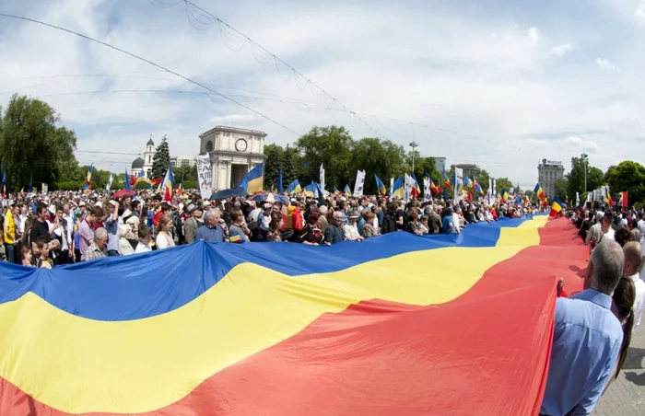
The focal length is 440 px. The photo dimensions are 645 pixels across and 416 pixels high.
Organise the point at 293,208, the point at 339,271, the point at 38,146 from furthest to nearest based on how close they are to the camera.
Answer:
the point at 38,146, the point at 293,208, the point at 339,271

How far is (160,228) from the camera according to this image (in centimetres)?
728

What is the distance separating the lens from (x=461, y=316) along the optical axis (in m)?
3.13

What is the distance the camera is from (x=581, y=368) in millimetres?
2381

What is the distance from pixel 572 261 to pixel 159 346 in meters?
6.38

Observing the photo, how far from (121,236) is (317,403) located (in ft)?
19.8

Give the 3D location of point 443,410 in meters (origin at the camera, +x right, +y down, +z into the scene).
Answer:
(0.68, 1.15, 2.50)

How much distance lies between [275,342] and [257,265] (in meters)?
1.64

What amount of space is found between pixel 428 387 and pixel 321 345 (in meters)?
1.20

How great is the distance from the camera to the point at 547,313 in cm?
256

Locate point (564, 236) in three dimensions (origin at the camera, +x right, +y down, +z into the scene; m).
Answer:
(6.48, 0.78, 11.87)

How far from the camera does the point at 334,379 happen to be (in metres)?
3.13

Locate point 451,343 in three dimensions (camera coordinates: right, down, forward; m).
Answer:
(0.85, 0.89, 2.90)

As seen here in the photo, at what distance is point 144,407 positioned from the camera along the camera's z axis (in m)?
3.20

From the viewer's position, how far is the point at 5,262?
5340 mm

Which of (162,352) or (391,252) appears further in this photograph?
(391,252)

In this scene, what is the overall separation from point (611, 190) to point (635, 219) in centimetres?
5520

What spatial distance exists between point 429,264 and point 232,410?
4597 mm

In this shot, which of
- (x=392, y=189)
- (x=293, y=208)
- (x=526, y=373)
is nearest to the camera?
(x=526, y=373)

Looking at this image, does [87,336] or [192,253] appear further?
[192,253]

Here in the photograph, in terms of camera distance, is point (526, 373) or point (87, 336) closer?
point (526, 373)

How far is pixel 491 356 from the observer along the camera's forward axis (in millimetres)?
2668

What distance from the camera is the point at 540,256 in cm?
784
